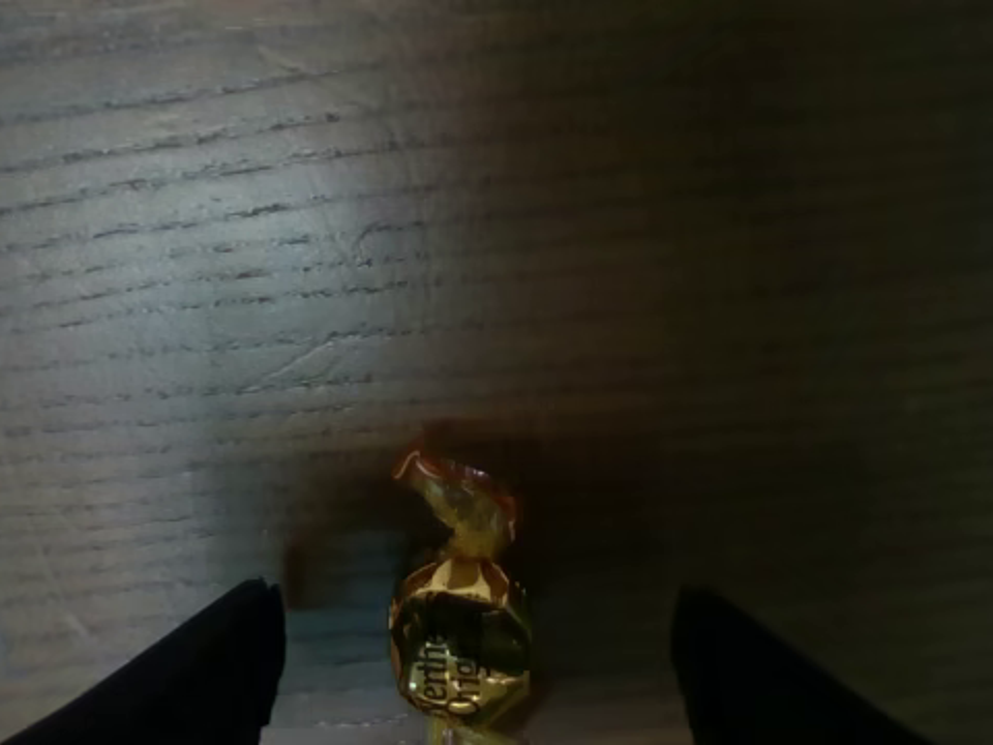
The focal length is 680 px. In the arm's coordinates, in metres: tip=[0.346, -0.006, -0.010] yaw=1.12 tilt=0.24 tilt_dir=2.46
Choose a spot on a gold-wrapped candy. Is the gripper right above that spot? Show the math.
Gold-wrapped candy: at (460, 630)
Going straight down, the gripper lands at: (488, 586)
Gap right in the image ≈ -0.004 m
Gap up in the image ≈ 0.000 m
Image right, in the arm's axes = (cos(yaw), sin(yaw)) = (cos(1.12), sin(1.12)) = (0.436, 0.900)
Image up, in the arm's axes = (-sin(yaw), cos(yaw)) = (-0.900, 0.436)
Move = gap right × image right + gap up × image up = -0.004 × (0.436, 0.900) + 0.000 × (-0.900, 0.436) = (-0.002, -0.004) m
New position = tip + move = (0.346, -0.006) + (-0.002, -0.004) = (0.344, -0.010) m
Distance to move = √((-0.002)² + (-0.004)²) = 0.004 m
Lined up (within 0.02 m)? 0.004 < 0.02, so yes
